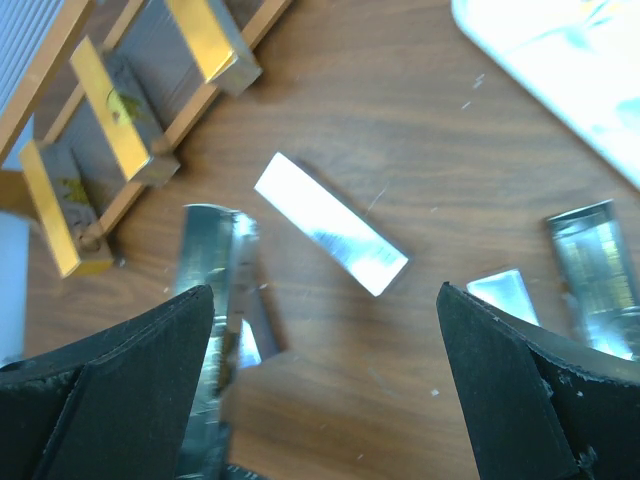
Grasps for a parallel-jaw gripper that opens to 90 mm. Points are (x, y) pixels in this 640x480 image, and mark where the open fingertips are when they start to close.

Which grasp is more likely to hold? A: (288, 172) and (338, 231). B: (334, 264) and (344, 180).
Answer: B

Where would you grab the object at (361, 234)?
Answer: [[304, 236], [370, 201]]

